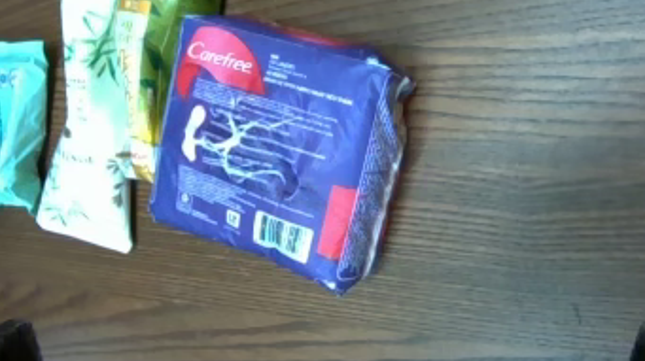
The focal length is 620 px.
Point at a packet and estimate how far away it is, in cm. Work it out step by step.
Position in the image: (2, 65)
Edge pixels: (2, 42), (11, 204)
Apparent size = √((11 - 2)² + (204 - 42)²) = 162 px
Actual size ≈ 11.9 cm
Depth = focal length · actual size / apparent size = 620 · 11.9 / 162 = 45.5 cm
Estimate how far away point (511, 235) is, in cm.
32.1
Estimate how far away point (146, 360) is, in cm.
43.0
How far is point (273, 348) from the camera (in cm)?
38.6
